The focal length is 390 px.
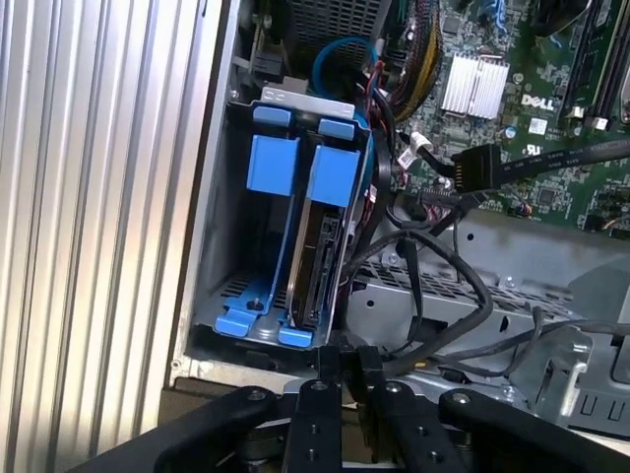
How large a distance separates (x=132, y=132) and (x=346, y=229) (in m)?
0.238

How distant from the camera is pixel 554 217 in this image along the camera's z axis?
322mm

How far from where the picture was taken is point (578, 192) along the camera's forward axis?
318 mm

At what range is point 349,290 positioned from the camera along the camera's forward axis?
252 mm

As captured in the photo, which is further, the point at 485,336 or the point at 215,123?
the point at 485,336

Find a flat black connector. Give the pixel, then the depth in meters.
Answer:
(479,168), 0.118 meters

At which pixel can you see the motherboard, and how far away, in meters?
(512, 118), 0.309 meters

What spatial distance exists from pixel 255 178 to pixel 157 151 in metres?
0.193

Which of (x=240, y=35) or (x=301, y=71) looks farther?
(x=301, y=71)

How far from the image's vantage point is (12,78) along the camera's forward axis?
1.073 ft

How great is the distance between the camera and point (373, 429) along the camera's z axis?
110mm

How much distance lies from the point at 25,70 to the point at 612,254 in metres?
0.529

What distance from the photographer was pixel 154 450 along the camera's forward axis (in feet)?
0.273

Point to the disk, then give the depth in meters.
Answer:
(317, 256), 0.196 meters

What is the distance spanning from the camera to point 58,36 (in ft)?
1.058

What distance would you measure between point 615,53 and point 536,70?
49 mm

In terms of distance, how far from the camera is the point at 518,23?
0.298 meters

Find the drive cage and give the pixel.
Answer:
(219, 247)

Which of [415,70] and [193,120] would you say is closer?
[415,70]

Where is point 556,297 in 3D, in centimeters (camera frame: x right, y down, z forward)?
(21.4, 5.0, 34.2)

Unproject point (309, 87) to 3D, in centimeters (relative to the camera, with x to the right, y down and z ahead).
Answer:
(-0.4, -9.4, 23.9)
